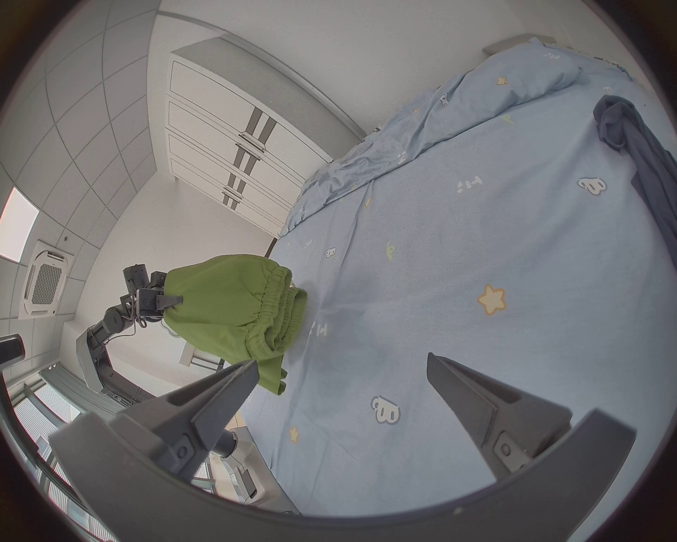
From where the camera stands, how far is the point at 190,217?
99.58 inches

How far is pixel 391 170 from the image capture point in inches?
20.76

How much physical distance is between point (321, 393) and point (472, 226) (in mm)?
399

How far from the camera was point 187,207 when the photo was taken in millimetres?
2485

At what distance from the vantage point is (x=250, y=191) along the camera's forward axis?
5.617ft

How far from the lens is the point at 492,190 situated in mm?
234

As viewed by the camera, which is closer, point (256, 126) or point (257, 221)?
point (256, 126)

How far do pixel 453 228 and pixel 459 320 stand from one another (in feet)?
0.510

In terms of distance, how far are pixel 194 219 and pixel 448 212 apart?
3.574m

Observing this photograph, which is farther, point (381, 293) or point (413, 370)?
point (381, 293)

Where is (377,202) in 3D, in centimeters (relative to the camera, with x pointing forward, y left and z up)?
(49.7, -11.5, 19.8)

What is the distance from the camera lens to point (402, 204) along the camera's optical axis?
40.7 cm

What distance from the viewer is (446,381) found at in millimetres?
66

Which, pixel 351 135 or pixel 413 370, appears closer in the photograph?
pixel 413 370

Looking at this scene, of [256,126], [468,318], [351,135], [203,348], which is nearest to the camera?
[468,318]

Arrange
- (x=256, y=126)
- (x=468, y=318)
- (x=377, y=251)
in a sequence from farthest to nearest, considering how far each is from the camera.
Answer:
(x=256, y=126) > (x=377, y=251) > (x=468, y=318)

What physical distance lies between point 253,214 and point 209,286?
213.2 cm

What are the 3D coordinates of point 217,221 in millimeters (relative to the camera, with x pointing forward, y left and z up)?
(2735, 2072, 862)

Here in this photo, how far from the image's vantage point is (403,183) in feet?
1.473

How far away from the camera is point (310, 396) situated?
329 mm

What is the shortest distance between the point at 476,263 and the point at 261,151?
1.597m

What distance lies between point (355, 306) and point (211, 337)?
0.266 meters

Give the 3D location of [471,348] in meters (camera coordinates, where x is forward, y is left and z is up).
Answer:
(0.176, -0.159, -0.090)
